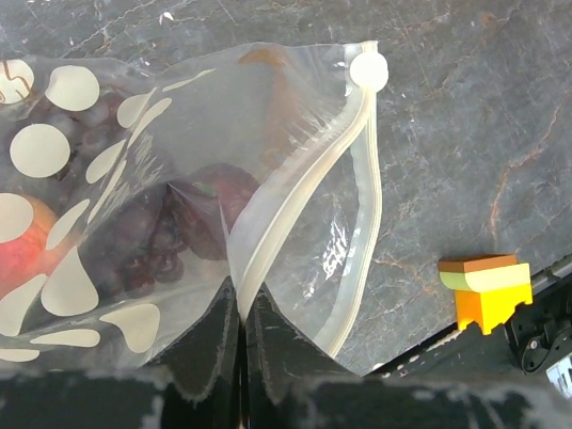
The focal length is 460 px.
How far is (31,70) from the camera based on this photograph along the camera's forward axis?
0.978 feet

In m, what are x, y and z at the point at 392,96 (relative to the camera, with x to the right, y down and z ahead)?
(0.096, -0.108, 0.435)

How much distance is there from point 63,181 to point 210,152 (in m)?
0.10

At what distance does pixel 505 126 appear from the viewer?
1.624 feet

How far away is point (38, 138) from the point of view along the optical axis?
0.30m

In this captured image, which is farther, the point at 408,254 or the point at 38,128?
the point at 408,254

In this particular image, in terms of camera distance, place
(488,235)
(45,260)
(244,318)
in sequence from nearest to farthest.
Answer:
(244,318) → (45,260) → (488,235)

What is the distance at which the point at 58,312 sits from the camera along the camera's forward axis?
0.889 feet

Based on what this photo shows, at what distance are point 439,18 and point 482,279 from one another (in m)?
0.25

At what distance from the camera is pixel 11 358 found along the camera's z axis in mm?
272

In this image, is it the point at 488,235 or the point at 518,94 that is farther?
the point at 518,94

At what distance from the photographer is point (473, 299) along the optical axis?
1.416 feet

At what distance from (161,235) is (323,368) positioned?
0.793 ft

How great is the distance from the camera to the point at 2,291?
0.866 ft

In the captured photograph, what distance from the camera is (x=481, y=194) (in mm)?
474

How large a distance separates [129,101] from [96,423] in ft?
1.08

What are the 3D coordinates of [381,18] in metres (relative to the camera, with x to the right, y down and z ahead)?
(0.086, -0.180, 0.436)
